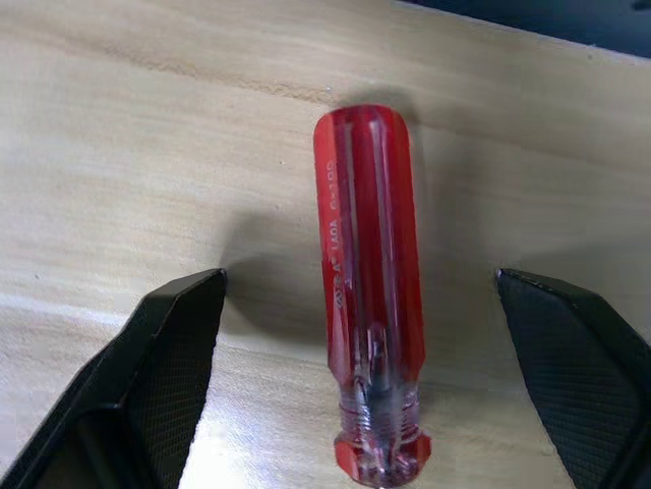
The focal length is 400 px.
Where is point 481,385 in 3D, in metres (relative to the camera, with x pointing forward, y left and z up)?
(0.098, -0.039, -0.034)

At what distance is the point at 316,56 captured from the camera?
0.348ft

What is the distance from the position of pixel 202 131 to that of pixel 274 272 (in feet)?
0.135

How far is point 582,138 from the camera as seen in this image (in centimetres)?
11.0

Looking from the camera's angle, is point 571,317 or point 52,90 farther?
point 52,90

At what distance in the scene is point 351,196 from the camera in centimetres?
8.6

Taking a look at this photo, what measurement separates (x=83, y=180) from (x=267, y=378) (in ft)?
0.230

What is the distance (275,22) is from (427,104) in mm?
47

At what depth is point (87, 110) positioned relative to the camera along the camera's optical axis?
10.4 cm

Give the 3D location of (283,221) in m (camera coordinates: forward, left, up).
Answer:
(0.104, 0.011, 0.007)

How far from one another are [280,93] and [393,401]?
0.265 feet

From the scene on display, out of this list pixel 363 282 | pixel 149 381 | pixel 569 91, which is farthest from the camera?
pixel 569 91

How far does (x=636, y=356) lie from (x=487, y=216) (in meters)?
0.050

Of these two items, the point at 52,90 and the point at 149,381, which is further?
the point at 52,90

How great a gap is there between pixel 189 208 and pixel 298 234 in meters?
0.029

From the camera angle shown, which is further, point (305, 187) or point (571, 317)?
point (305, 187)

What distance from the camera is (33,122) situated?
0.103 meters

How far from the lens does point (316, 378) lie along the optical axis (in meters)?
0.101

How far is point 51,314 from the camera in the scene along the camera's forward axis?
0.101m

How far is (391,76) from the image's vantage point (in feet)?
0.348

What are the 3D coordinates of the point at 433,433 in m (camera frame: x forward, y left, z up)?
(0.100, -0.027, -0.046)

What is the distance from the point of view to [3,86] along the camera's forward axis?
0.103 metres

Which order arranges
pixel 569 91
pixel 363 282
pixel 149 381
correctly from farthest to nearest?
pixel 569 91
pixel 363 282
pixel 149 381
